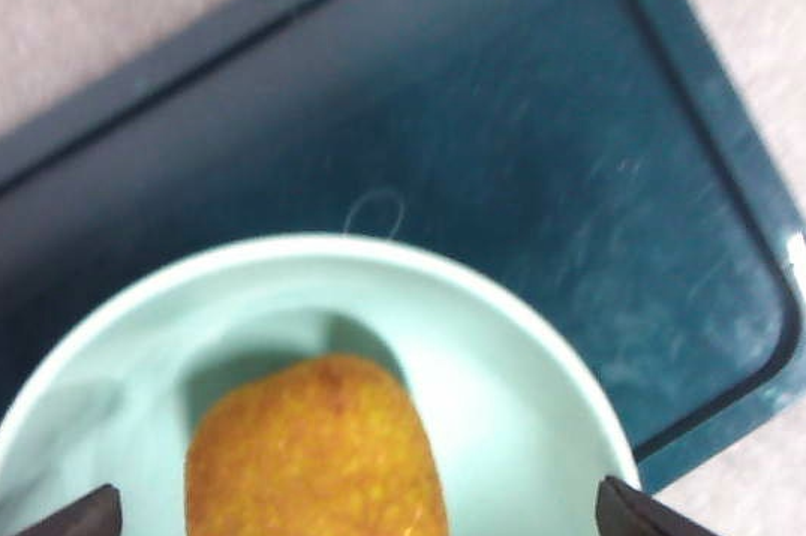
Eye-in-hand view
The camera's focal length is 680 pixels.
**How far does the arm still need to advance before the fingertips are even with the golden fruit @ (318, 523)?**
About 0.6 cm

